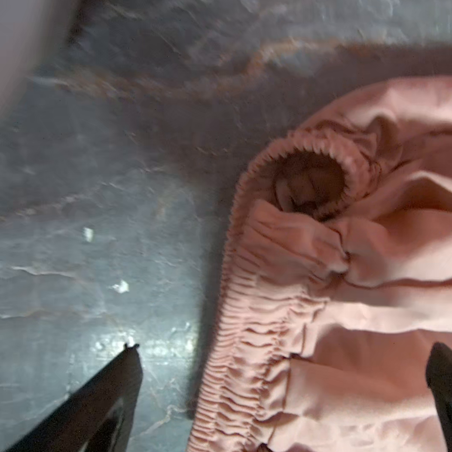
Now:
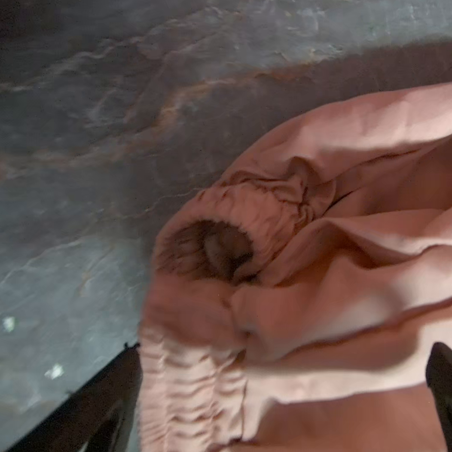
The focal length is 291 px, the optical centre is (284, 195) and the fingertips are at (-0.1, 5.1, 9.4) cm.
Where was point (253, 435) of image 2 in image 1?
[311, 353]
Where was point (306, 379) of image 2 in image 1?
[372, 313]
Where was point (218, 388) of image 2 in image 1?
[294, 308]
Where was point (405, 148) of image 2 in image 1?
out of view
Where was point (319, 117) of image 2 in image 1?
[401, 84]
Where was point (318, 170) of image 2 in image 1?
[393, 132]
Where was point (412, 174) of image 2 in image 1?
out of view
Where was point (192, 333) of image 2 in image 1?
[298, 250]
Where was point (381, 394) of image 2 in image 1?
[433, 335]
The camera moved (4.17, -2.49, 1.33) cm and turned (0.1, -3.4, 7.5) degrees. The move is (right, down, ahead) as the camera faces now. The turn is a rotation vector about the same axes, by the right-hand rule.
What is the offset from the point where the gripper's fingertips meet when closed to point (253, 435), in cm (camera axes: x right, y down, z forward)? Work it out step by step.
Same point in image 1: (311, 353)
Lens distortion: small
With the camera's turn undone = (311, 353) rotated by (-0.1, 3.4, -7.5) degrees = (349, 349)
Disparity in x = 349 - 253 = 96 px
Pixels from centre = 349 - 284 = 65 px
Depth = (focal length * move right - pixels from centre * move ahead) / disparity = (291 * 4.17 - 65 * 1.33) / 96 = (1213.47 - 86.45) / 96 = 1127.02 / 96 = 11.7 cm
Right of the camera: about -1.3 cm
Down from the camera: about 9.0 cm
Offset = (right, down, depth) - fingertips = (-1.3, 9.0, 11.7) - (-0.1, 5.1, 9.4) = (-1.2, 3.9, 2.3) cm
Between the fingers? no
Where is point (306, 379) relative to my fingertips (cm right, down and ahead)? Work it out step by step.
Same point in image 1: (372, 313)
Lens distortion: small
With the camera's turn undone = (372, 313) rotated by (-0.1, 3.4, -7.5) degrees = (406, 302)
Disparity in x = 406 - 306 = 100 px
Pixels from centre = 406 - 284 = 122 px
Depth = (focal length * move right - pixels from centre * move ahead) / disparity = (291 * 4.17 - 122 * 1.33) / 100 = (1213.47 - 162.26) / 100 = 1051.21 / 100 = 10.5 cm
Right of the camera: about 0.8 cm
Down from the camera: about 6.2 cm
Offset = (right, down, depth) - fingertips = (0.8, 6.2, 10.5) - (-0.1, 5.1, 9.4) = (0.9, 1.1, 1.1) cm
Between the fingers? maybe
